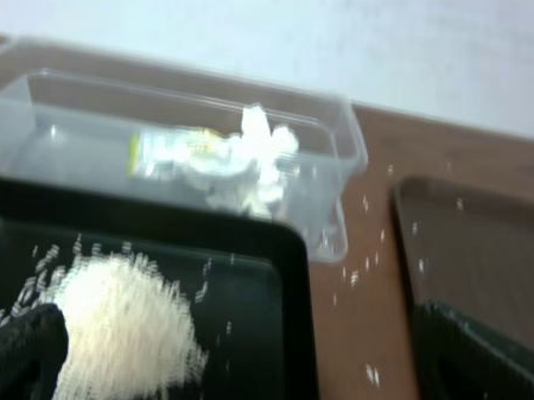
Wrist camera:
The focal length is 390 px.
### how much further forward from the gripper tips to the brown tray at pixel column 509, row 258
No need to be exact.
That'd be 23 cm.

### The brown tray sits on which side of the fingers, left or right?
Easy: right.

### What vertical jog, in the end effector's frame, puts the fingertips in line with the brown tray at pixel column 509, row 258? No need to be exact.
Shift 15 cm down.

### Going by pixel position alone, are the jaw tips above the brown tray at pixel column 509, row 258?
No.

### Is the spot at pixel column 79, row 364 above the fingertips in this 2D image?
No.

